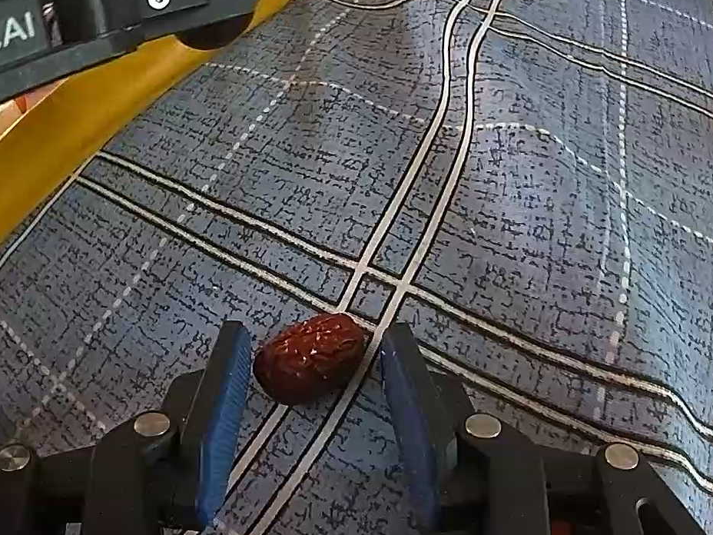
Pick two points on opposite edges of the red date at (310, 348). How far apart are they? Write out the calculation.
Physical span: about 2.2 cm
Edge pixels: (299, 321), (328, 394)
Span in pixels = sqrt((328 - 299)^2 + (394 - 321)^2) = 79 px
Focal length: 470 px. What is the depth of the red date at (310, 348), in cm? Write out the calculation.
Depth = focal length * physical span / span in pixels = 470 * 2.2 / 79 = 13.1 cm
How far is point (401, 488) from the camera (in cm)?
10.8
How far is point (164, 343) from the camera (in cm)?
14.5
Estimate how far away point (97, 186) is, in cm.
19.4
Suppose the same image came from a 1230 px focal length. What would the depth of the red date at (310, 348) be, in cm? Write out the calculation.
Depth = focal length * physical span / span in pixels = 1230 * 2.2 / 79 = 34.3 cm
